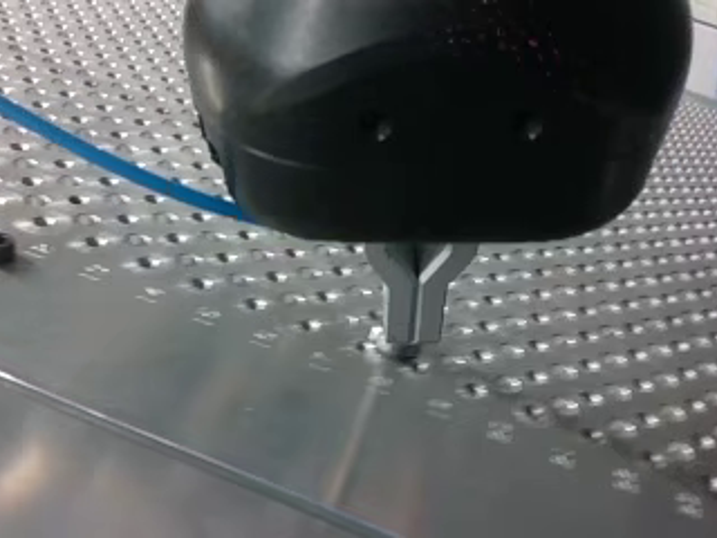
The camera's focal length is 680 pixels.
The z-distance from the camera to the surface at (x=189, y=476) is 0.17 meters.
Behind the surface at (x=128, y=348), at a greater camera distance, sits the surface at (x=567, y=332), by 0.07 meters.
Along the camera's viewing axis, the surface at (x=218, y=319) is 0.22 meters out.
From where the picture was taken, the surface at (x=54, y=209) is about 0.25 meters away.
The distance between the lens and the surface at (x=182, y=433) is 0.18 meters.
